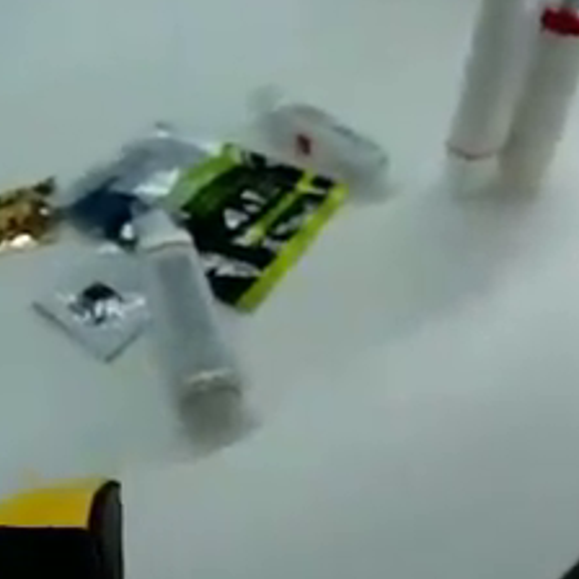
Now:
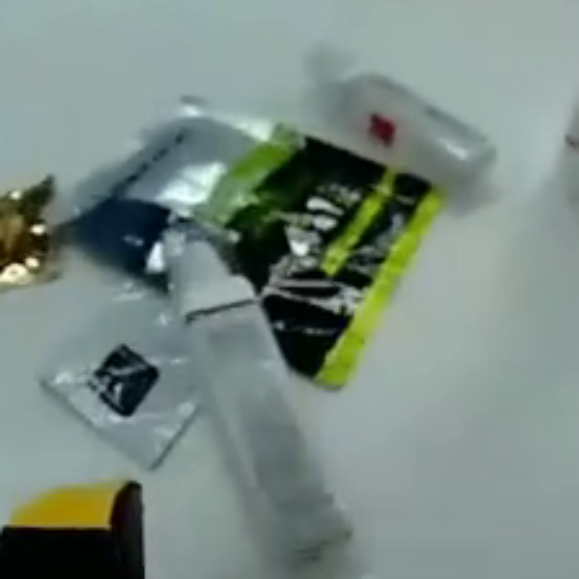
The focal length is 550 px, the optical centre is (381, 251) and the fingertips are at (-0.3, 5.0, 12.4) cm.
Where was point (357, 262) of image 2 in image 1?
[274, 234]
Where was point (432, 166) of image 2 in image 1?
[339, 169]
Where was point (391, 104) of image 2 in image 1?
[310, 125]
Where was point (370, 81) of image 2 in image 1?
[295, 109]
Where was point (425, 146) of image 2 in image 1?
[333, 154]
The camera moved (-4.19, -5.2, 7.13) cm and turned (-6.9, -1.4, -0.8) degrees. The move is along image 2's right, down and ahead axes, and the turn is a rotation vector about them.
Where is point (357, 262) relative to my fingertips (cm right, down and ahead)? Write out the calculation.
Same point in image 1: (274, 234)
Lens distortion: small
Corrected for the turn = (274, 234) rotated by (6.9, 1.4, 0.8) degrees = (287, 166)
Shift in y = 166 − 262 = -96 px
Pixels from centre = 166 − 251 = -85 px
Depth = (focal length × move down − pixels from centre × move ahead) ÷ shift = (550 × (-5.2) − (-85) × 7.13) ÷ (-96) = (-2860 − (-606.05)) ÷ (-96) = -2253.95 ÷ (-96) = 23.5 cm
Right of the camera = (x − centre x) × depth ÷ focal length = (357 − 381) × 23.5 ÷ 550 = -1.0 cm
Down from the camera = (y − centre y) × depth ÷ focal length = (262 − 251) × 23.5 ÷ 550 = 0.5 cm
Offset = (right, down, depth) − fingertips = (-1.0, 0.5, 23.5) − (-0.3, 5.0, 12.4) = (-0.7, -4.5, 11.1) cm
Would the fingertips close on that exact spot? no
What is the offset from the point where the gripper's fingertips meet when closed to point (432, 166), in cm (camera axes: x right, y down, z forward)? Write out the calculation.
Same point in image 1: (339, 169)
Lens distortion: small
Corrected for the turn = (339, 169) rotated by (6.9, 1.4, 0.8) degrees = (353, 99)
Shift in x = 353 − 432 = -79 px
Pixels from centre = 353 − 381 = -28 px
Depth = (focal length × move right − pixels from centre × move ahead) ÷ shift = (550 × (-4.19) − (-28) × 7.13) ÷ (-79) = (-2304.5 − (-199.64)) ÷ (-79) = -2104.86 ÷ (-79) = 26.6 cm
Right of the camera = (x − centre x) × depth ÷ focal length = (432 − 381) × 26.6 ÷ 550 = 2.5 cm
Down from the camera = (y − centre y) × depth ÷ focal length = (166 − 251) × 26.6 ÷ 550 = -4.1 cm
Offset = (right, down, depth) − fingertips = (2.5, -4.1, 26.6) − (-0.3, 5.0, 12.4) = (2.8, -9.1, 14.2) cm
Would the fingertips close on that exact spot? no
